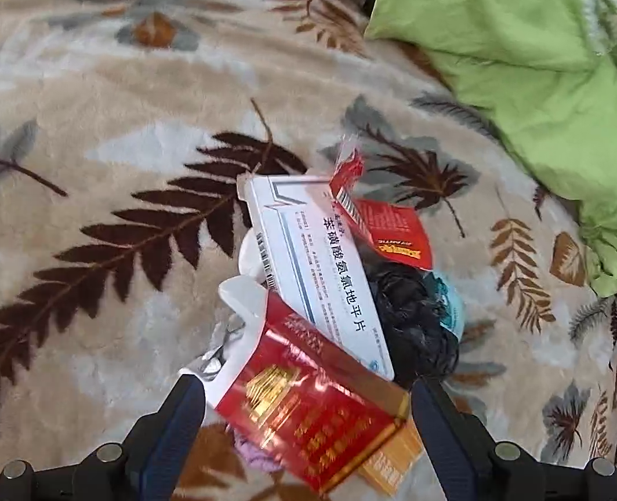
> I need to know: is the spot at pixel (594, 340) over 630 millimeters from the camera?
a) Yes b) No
b)
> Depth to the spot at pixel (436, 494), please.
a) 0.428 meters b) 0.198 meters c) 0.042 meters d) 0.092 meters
b)
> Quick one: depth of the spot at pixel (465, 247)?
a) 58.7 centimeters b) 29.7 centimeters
b)
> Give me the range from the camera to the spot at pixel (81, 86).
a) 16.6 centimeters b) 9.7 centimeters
a)
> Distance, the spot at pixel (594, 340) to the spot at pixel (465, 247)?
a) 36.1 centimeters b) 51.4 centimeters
a)
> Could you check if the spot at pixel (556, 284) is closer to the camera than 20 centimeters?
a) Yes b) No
b)
